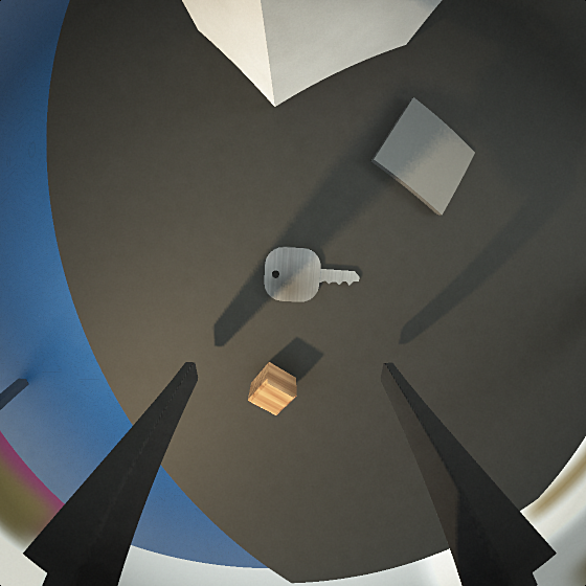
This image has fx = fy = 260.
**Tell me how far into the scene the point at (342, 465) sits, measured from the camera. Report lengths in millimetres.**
180 millimetres.

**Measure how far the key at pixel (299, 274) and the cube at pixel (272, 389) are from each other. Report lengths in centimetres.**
The distance is about 6.2 centimetres.

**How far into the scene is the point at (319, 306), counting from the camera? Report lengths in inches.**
The depth is 5.4 inches.

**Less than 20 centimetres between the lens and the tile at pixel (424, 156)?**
Yes.

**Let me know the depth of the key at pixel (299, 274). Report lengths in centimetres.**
It's 12.9 centimetres away.

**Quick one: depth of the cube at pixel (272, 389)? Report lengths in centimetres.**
Approximately 13.0 centimetres.

